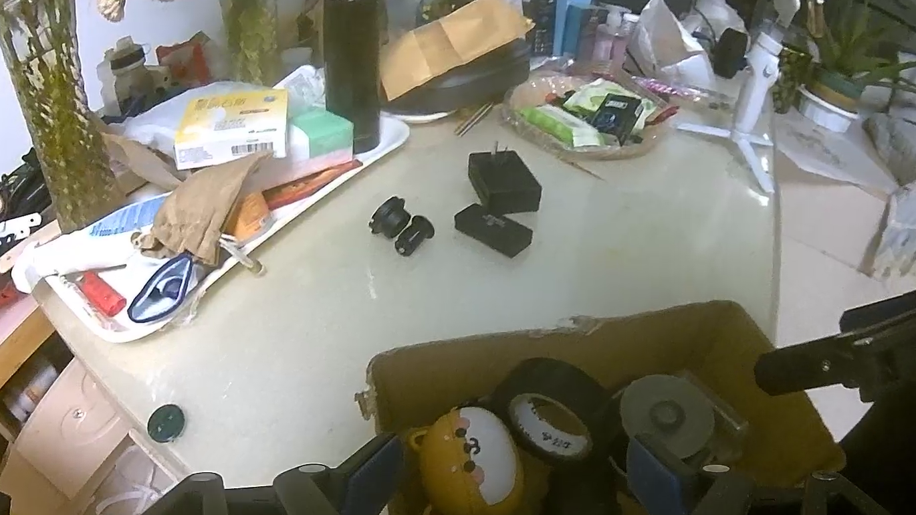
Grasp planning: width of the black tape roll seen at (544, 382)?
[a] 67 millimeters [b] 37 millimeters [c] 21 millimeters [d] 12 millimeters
[a]
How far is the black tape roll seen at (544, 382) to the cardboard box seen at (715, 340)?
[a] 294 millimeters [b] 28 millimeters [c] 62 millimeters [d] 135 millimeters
[d]
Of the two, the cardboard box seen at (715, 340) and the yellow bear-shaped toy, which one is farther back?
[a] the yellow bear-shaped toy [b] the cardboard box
[b]
